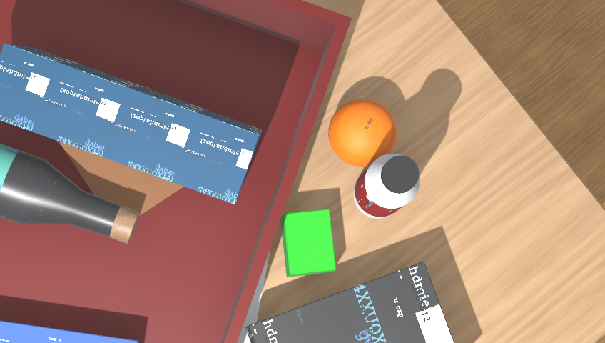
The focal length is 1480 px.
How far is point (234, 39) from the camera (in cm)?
135.9
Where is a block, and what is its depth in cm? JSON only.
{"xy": [307, 242], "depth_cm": 130.3}
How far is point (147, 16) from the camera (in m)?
1.355
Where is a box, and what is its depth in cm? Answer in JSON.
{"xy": [125, 122], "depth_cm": 118.1}
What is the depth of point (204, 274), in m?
1.329
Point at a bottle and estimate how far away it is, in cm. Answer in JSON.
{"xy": [387, 186], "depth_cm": 121.4}
